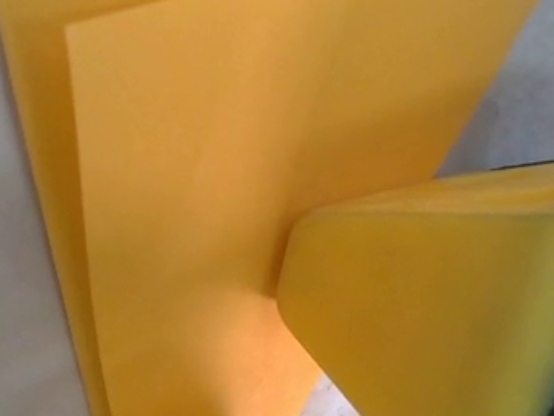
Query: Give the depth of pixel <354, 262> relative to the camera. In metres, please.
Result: 0.072 m
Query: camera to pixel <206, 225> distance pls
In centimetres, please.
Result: 7.7 cm
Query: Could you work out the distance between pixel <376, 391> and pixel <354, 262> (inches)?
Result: 0.6 in
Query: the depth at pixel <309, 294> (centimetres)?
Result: 8.0 cm
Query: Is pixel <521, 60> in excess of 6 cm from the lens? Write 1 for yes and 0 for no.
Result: 1
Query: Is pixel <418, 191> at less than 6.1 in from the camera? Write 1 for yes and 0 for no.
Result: 1
